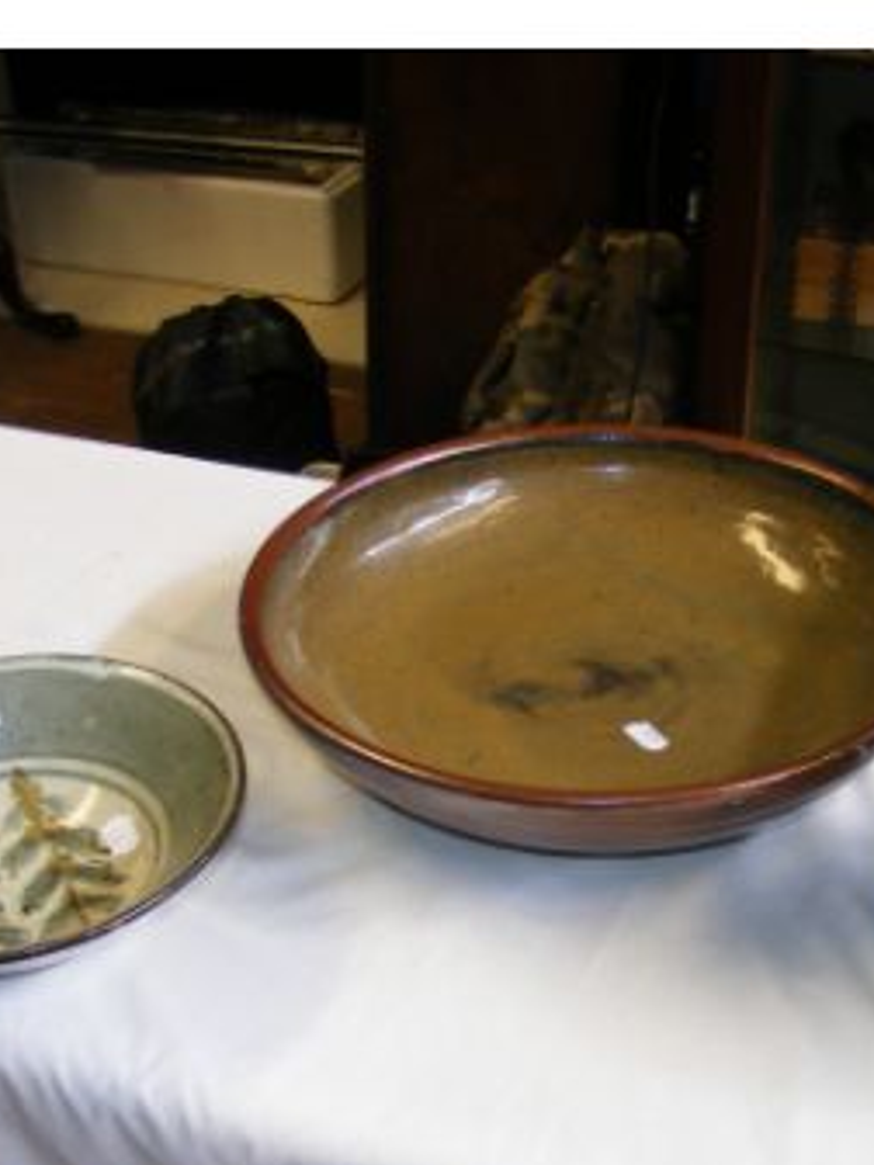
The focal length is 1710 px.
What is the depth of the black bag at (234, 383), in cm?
194.8
